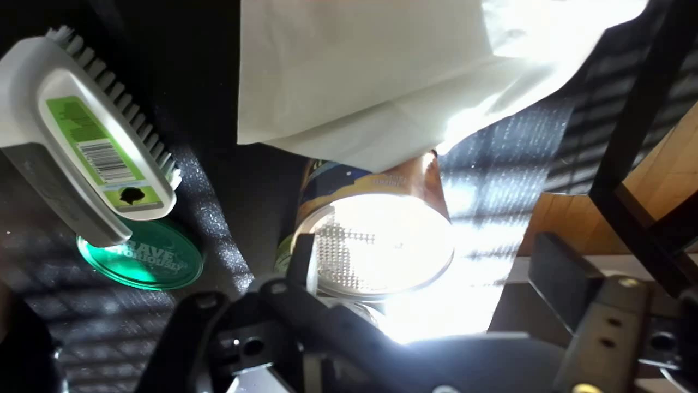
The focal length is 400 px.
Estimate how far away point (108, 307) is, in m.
0.359
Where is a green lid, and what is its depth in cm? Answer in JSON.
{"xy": [156, 262], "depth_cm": 30.8}
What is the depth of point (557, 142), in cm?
23.6
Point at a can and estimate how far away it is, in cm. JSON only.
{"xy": [374, 214], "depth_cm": 19.3}
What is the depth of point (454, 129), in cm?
20.6
